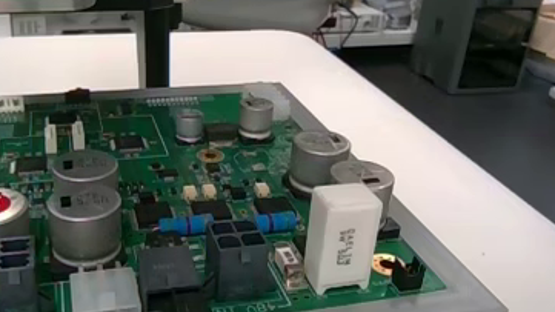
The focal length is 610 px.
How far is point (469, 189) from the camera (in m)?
0.502
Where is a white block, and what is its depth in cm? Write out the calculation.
Position in the image: (345, 231)
Opposite edges: (334, 288), (349, 183)
Span in the image = √((349 − 334)² + (288 − 183)²) = 106 px
Actual span ≈ 2.5 cm
Distance from the camera = focal length × actual span / span in the image = 610 × 2.5 / 106 = 14.4 cm
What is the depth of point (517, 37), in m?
2.668
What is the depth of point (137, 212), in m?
0.174
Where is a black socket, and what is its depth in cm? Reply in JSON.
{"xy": [172, 266], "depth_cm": 13.5}
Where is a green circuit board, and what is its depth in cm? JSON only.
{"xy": [211, 177], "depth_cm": 19.7}
